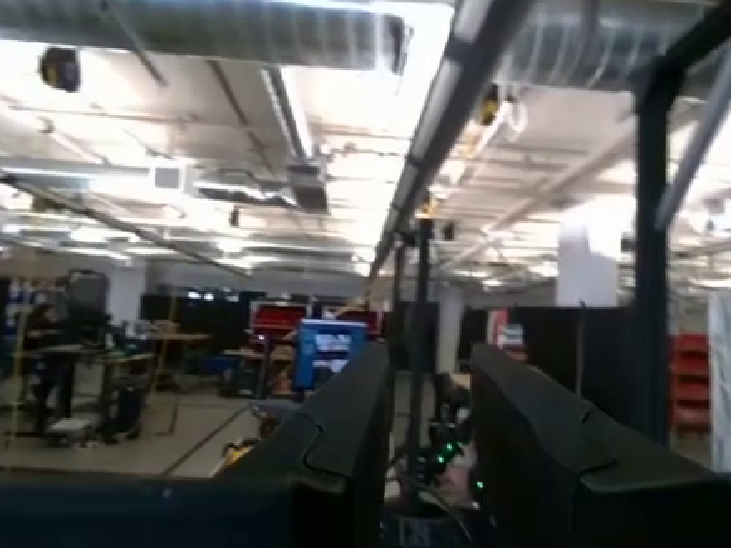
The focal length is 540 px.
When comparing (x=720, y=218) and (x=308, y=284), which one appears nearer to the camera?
(x=720, y=218)

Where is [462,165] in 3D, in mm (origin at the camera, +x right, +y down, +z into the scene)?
(839, -936, 4611)

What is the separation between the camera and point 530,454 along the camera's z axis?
0.230 feet

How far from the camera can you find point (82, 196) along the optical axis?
534.8 cm

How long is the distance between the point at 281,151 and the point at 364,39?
2.756 metres

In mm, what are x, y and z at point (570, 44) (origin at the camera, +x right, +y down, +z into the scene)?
(893, -1001, 2301)

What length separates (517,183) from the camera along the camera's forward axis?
504.1 centimetres

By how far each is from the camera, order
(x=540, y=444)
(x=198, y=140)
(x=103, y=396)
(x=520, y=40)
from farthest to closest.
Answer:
(x=103, y=396)
(x=198, y=140)
(x=520, y=40)
(x=540, y=444)

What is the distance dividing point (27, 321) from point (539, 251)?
17.063 feet

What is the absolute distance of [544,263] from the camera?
5.594m

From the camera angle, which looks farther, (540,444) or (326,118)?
(326,118)

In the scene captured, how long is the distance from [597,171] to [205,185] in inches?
145.73

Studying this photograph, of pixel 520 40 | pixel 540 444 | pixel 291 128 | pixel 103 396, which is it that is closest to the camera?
pixel 540 444

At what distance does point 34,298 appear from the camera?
17.901 feet

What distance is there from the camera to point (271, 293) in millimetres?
5923

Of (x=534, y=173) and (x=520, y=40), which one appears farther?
(x=534, y=173)

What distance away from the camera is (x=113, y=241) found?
5762 mm

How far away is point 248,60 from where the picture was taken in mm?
2451

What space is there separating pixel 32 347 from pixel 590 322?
5148 mm

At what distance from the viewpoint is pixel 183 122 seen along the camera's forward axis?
440.8 cm

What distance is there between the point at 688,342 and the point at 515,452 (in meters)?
6.222

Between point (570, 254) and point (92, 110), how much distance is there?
432.4 centimetres

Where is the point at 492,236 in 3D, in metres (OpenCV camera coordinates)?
(1.324, -0.389, 5.558)
